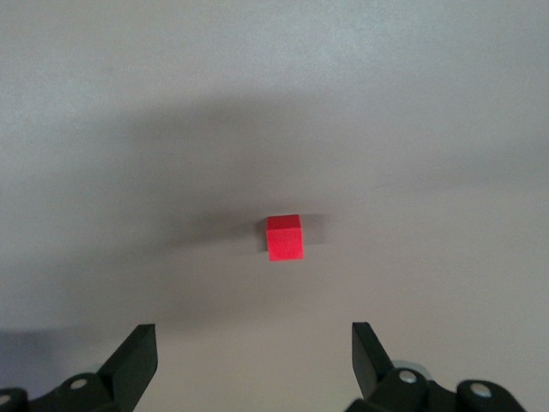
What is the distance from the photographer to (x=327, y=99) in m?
0.314

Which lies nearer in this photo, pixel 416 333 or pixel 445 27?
pixel 445 27

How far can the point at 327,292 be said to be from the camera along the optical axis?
395 mm

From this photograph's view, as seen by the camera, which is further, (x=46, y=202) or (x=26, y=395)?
(x=46, y=202)

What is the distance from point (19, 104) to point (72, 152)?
0.062 m

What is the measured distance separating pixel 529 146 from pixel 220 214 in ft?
1.058

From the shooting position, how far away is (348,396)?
0.458 m

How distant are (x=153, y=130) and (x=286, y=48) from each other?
150 millimetres

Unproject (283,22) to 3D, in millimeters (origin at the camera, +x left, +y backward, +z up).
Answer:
(-6, -290, 162)

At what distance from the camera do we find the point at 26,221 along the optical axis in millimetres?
359

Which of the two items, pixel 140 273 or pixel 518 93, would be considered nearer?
pixel 518 93

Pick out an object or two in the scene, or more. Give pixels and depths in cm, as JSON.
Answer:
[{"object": "red cube", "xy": [285, 236], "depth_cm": 33.1}]

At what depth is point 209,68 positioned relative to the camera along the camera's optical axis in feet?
0.997

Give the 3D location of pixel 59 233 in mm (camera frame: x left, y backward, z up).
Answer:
(240, -365, -28)

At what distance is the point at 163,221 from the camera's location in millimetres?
361

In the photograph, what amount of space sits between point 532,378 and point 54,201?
25.07 inches

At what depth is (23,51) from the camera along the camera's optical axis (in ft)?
0.979

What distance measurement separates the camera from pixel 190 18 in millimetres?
288
